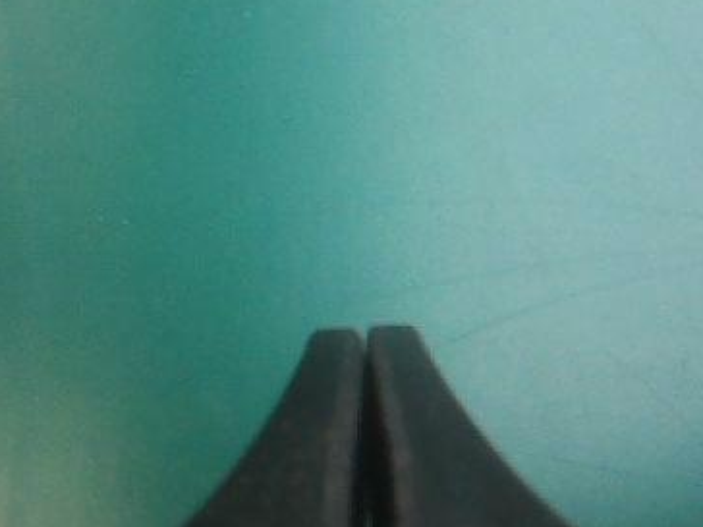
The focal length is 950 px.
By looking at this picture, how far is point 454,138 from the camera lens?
303 mm

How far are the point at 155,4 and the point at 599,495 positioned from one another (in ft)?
0.677

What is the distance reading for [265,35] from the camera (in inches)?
12.20

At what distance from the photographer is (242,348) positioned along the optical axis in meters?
0.294

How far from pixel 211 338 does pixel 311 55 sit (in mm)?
97

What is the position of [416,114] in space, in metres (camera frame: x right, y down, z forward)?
(0.021, -0.048, 0.304)

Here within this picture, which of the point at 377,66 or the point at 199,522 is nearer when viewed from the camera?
the point at 199,522

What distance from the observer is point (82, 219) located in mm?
301

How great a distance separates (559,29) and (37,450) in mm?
207

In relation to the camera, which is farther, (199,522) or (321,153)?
(321,153)

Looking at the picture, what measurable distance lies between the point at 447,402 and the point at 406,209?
0.668 feet

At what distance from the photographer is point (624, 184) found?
0.980 ft

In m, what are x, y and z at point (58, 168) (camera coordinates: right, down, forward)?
(-0.093, -0.030, 0.304)

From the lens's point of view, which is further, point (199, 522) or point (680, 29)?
point (680, 29)

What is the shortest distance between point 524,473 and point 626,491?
0.029 metres

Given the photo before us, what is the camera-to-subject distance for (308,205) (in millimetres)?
300

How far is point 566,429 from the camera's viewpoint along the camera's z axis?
28.7cm

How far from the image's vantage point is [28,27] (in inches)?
12.30

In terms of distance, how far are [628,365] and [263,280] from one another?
112 mm

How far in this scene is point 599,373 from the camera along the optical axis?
0.289m

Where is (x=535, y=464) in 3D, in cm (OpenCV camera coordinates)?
(5.3, 5.7, 28.5)
